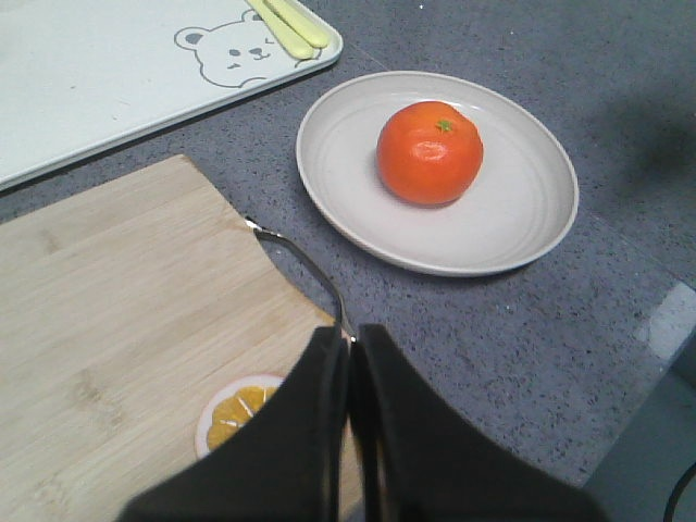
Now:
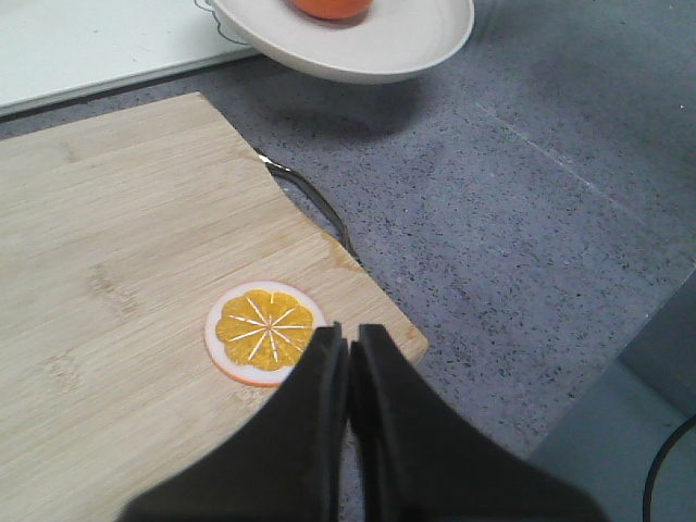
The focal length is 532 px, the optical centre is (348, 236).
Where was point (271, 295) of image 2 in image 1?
[263, 391]
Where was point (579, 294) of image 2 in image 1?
[589, 350]
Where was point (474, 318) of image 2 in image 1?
[480, 388]
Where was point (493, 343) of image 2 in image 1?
[499, 416]
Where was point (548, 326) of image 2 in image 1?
[558, 392]
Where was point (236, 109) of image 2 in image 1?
[223, 165]
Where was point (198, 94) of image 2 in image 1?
[181, 156]
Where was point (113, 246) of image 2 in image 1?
[98, 346]
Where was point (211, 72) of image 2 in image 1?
[198, 122]
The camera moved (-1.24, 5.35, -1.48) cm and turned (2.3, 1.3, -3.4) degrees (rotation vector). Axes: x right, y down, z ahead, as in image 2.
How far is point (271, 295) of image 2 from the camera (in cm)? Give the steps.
In image 1: (263, 391)
Lens distortion: small
Without the rotation = (263, 391) rotated by (-2.3, -1.3, 3.4) degrees = (240, 409)
Shift in y = 409 - 295 = 114 px
Pixels from centre = 409 - 236 = 173 px
Depth = (focal length * move down - pixels from centre * move ahead) / shift = (532 * 5.35 - 173 * (-1.48)) / 114 = (2846.2 - (-256.04)) / 114 = 3102.24 / 114 = 27.2 cm
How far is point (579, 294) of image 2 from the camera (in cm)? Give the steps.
In image 1: (589, 350)
Lens distortion: small
Without the rotation = (589, 350) rotated by (-2.3, -1.3, 3.4) degrees = (569, 385)
Shift in y = 385 - 294 = 91 px
Pixels from centre = 385 - 236 = 149 px
Depth = (focal length * move down - pixels from centre * move ahead) / shift = (532 * 5.35 - 149 * (-1.48)) / 91 = (2846.2 - (-220.52)) / 91 = 3066.72 / 91 = 33.7 cm
